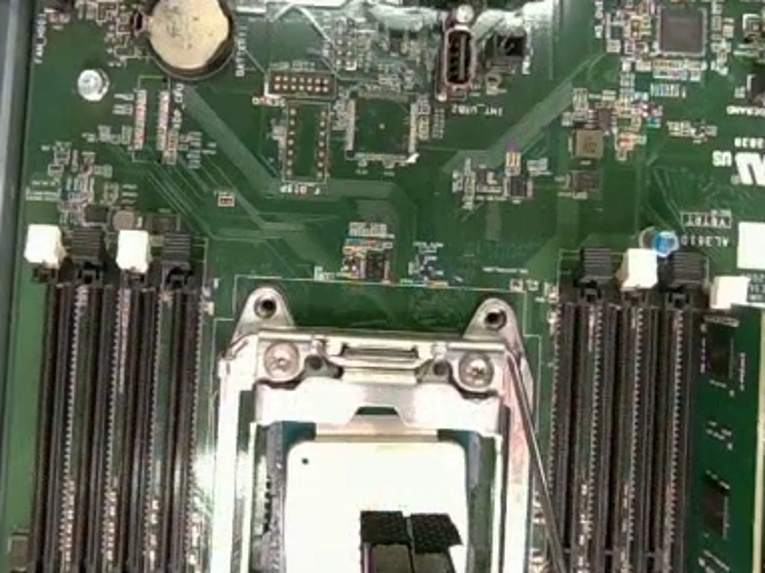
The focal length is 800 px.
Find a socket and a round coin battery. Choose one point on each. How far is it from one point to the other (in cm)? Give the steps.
Socket: pixel (231, 481), depth ≈ 19.1 cm
Round coin battery: pixel (189, 35), depth ≈ 19.1 cm
Offset across the image ≈ 10.8 cm
Depth offset = 19.1 − 19.1 = 0.0 cm
Total distance = √(offset across the image² + depth offset²) = √(10.8² + 0.0²) = 10.8 cm
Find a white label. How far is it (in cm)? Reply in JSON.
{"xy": [763, 247], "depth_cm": 19.6}
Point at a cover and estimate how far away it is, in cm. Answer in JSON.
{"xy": [365, 361], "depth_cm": 18.8}
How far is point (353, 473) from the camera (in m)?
0.184
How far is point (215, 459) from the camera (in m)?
0.191
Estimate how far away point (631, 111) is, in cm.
19.7
